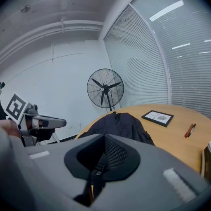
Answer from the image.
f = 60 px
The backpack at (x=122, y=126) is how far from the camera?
0.362 metres
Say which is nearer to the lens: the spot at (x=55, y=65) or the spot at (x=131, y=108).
the spot at (x=131, y=108)
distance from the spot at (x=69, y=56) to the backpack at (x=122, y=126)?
1.843 metres
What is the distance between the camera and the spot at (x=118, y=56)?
1.038 metres
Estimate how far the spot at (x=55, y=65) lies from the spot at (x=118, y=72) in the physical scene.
1.507 metres
